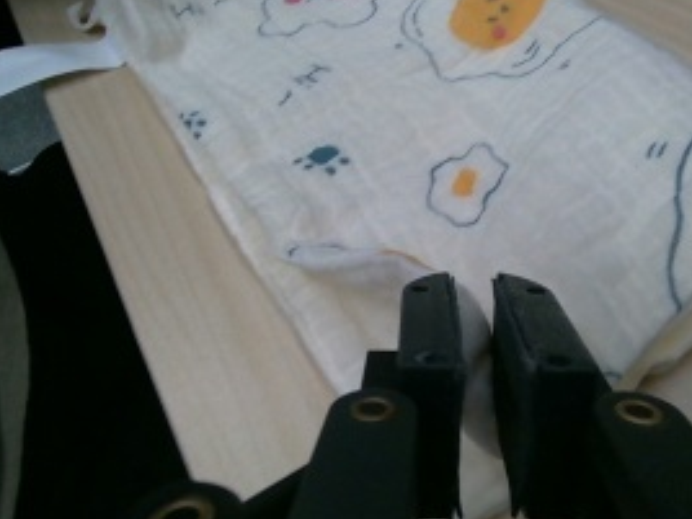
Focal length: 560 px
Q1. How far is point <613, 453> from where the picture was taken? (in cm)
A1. 5.8

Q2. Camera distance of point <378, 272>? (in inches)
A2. 6.1

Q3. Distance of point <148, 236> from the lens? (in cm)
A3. 20.1

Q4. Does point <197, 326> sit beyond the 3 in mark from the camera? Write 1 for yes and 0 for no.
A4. 1

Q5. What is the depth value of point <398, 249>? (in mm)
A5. 165

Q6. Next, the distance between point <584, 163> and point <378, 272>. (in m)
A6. 0.067

